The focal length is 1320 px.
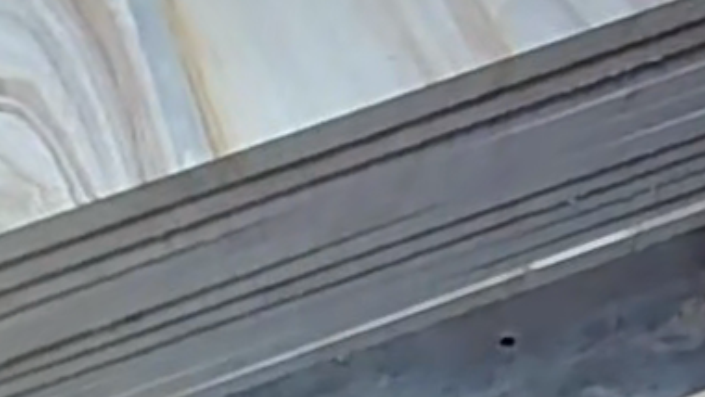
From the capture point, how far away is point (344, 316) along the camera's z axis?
68.8cm

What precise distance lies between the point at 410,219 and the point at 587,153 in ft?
0.30

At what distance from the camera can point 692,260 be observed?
71.6cm

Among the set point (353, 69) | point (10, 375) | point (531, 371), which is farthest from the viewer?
point (531, 371)

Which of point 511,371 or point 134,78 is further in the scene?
point 511,371

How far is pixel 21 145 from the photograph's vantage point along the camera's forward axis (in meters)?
0.56

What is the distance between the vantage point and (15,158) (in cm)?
55.1

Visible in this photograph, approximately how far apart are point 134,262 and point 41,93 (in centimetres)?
8.0

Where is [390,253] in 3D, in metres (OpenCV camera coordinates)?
(0.019, 0.027, 0.651)

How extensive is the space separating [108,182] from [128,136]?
0.02 meters

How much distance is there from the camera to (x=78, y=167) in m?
0.54

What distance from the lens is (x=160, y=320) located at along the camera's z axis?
62.9 cm

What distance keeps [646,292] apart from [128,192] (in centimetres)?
31.1

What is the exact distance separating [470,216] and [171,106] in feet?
0.55

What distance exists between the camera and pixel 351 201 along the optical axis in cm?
60.2

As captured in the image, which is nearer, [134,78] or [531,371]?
[134,78]

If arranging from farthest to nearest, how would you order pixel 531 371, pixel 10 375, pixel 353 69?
pixel 531 371 > pixel 10 375 > pixel 353 69

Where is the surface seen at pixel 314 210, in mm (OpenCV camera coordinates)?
(-17, 6, 594)

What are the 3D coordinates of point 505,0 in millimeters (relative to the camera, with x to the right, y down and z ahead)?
(65, -83, 566)

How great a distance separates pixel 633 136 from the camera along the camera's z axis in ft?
2.10

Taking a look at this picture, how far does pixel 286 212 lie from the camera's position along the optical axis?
588mm

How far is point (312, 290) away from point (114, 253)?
11.9cm
